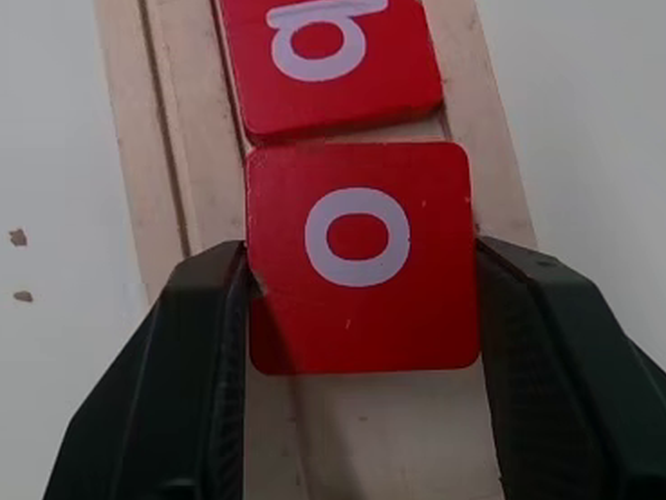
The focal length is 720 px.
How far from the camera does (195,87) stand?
0.121 m

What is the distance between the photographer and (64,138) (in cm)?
12.5

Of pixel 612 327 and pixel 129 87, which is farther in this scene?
pixel 129 87

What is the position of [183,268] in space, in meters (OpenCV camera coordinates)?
(-0.019, 0.002, 0.090)

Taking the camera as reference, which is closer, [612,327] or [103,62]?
[612,327]

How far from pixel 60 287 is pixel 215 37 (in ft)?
0.171

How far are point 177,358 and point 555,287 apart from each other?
0.041m

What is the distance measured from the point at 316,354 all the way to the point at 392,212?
0.072ft

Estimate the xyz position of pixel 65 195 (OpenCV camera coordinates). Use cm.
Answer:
(-4.8, -1.0, 12.5)

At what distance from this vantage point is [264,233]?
0.098 metres

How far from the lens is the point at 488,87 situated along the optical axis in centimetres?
12.7

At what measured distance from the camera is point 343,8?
117 millimetres

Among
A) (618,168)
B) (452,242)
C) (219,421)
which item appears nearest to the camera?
(219,421)

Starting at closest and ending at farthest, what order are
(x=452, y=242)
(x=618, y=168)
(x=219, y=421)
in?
(x=219, y=421) < (x=452, y=242) < (x=618, y=168)

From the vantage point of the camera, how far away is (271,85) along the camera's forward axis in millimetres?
116

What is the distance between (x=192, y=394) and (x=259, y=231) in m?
0.035

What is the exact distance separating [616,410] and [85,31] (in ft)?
0.354

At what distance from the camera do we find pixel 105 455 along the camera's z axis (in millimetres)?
63

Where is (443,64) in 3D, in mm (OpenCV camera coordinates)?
(19, -33, 125)

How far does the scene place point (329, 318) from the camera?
97mm

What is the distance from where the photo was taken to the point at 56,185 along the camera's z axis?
0.125 m

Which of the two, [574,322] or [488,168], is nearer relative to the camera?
[574,322]
